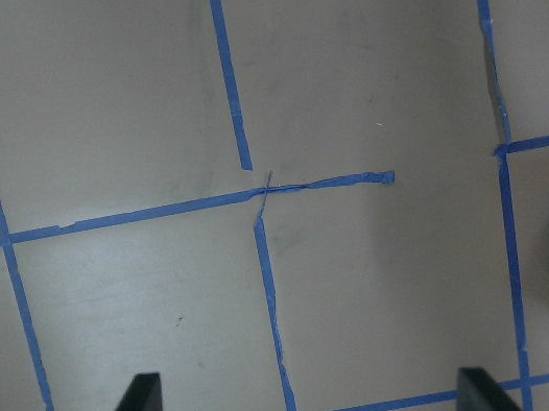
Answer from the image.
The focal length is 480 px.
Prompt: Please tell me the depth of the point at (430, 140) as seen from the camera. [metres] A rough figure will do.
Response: 0.46 m

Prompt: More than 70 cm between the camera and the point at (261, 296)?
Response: nope

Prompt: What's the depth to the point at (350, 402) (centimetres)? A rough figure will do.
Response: 49 cm

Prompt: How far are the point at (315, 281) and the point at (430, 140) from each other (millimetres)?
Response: 173 mm

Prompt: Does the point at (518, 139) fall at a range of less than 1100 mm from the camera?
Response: yep

